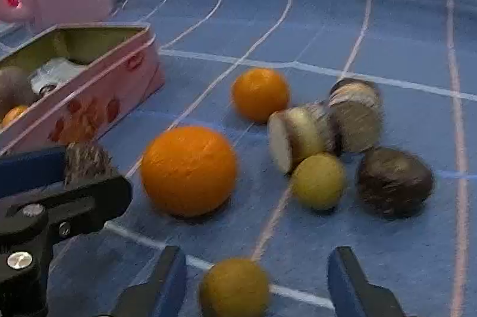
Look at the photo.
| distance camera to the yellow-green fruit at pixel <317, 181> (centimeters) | 16 |
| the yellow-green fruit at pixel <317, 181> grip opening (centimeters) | 3 |
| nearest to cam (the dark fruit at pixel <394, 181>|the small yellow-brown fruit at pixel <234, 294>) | small yellow-brown fruit |
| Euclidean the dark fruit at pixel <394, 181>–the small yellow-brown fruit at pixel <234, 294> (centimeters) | 8 |
